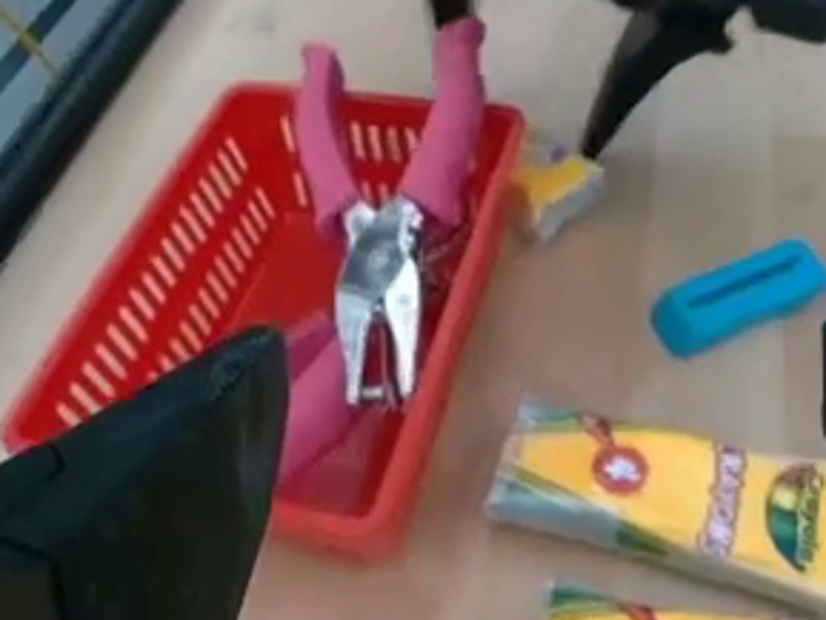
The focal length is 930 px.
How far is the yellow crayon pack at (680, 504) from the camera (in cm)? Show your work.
Physical size: about 3.5 cm
Edge pixels: (664, 564), (700, 438)
Size in the image = sqrt((700 - 664)^2 + (564 - 438)^2) = 131 px
Distance = focal length * physical size / size in the image = 930 * 3.5 / 131 = 24.8 cm
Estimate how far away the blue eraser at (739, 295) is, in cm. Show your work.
Physical size: about 5.8 cm
Edge pixels: (658, 332), (817, 261)
Size in the image = sqrt((817 - 658)^2 + (332 - 261)^2) = 174 px
Distance = focal length * physical size / size in the image = 930 * 5.8 / 174 = 31.0 cm
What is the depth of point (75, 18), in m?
2.052
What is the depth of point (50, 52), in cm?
197.3
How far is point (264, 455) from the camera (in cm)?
9.7
